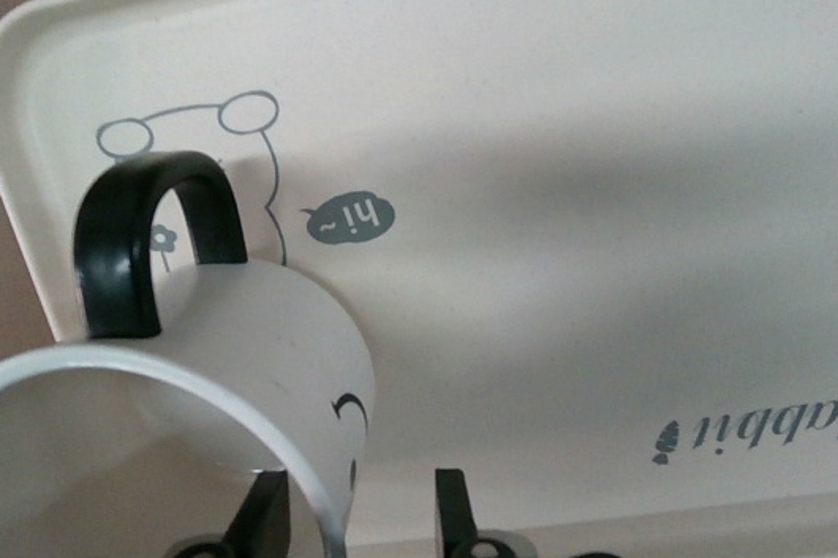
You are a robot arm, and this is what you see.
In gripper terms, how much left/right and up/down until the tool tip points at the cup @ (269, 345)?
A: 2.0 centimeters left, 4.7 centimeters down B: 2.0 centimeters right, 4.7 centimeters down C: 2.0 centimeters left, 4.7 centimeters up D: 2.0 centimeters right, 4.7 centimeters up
C
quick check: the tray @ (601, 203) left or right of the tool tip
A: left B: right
B
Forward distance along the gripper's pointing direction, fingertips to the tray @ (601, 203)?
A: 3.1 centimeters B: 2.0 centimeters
A
